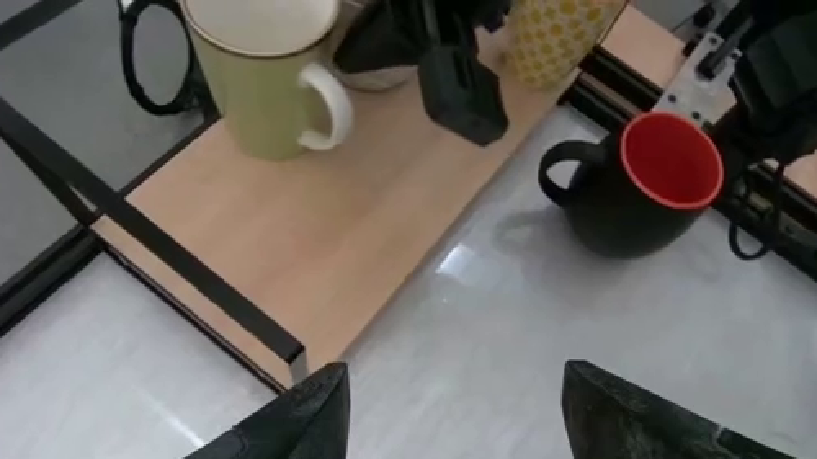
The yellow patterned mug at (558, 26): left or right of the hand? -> Right.
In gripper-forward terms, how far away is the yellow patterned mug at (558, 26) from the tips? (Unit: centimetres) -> 36.3 cm.
